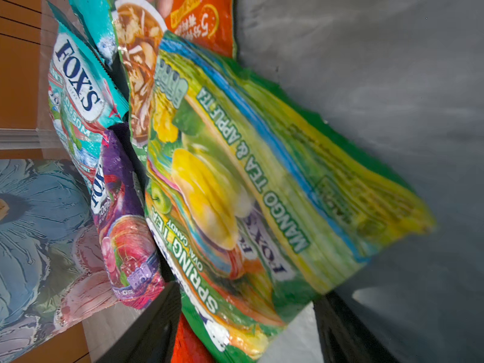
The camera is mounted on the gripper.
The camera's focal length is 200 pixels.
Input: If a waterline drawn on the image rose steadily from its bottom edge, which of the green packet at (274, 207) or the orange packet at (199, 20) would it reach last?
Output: the orange packet
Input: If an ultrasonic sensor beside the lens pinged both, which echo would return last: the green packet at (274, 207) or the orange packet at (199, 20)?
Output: the orange packet
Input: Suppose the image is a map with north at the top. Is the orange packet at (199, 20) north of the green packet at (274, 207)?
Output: yes
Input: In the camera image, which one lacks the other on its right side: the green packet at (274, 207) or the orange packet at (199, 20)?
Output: the green packet
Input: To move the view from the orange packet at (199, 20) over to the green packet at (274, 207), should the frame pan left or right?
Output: right
